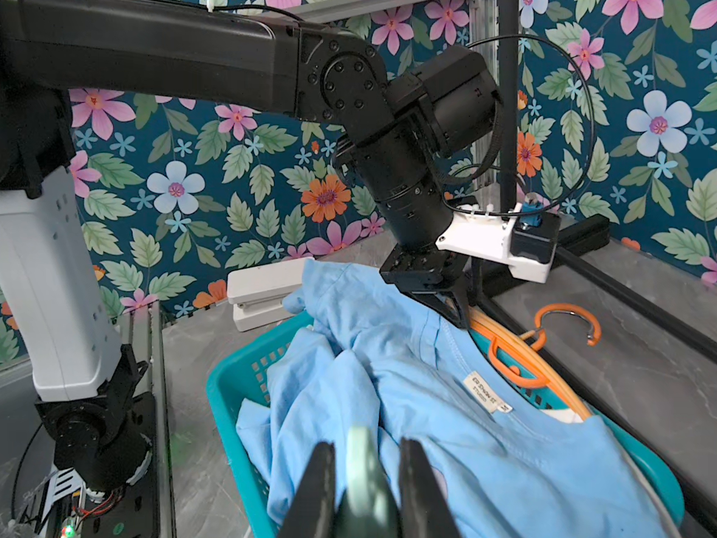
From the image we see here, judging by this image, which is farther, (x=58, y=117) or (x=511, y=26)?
(x=511, y=26)

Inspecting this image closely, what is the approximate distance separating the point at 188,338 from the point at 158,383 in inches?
3.46

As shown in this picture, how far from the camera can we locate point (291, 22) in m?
0.260

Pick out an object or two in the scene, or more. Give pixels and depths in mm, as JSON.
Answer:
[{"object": "pale green clothespin", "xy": [362, 509], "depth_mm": 78}]

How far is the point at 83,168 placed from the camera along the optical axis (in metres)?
0.611

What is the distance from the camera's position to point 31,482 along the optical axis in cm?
50.8

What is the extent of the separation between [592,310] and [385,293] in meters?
0.311

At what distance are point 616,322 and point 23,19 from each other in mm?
652

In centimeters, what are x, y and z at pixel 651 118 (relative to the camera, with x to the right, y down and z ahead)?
(41.4, -19.9, 56.8)

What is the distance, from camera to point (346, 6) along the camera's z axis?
24.84 inches

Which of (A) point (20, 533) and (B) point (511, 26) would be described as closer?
(B) point (511, 26)

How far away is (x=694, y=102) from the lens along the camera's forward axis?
0.512m

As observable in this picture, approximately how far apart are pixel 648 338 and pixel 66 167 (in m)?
0.638

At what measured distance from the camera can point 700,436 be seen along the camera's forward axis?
0.416 metres

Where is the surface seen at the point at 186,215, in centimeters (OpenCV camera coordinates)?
(-29.9, -8.9, 70.7)

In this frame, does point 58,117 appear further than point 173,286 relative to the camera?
No

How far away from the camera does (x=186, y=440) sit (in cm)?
52.3

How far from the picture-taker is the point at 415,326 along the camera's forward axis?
429 millimetres
